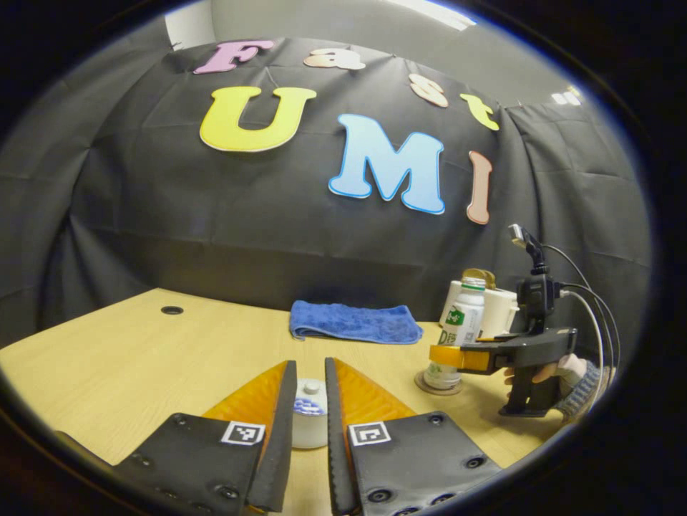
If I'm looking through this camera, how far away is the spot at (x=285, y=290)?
Its depth is about 62.0 cm.

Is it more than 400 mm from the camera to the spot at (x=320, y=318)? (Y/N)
Y.

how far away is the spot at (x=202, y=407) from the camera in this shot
It's about 17.5 cm away.

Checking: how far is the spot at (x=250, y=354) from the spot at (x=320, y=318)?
About 21.5 cm.

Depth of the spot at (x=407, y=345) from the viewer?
Its depth is about 50.6 cm.

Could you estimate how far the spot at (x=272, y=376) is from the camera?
11.1 cm.

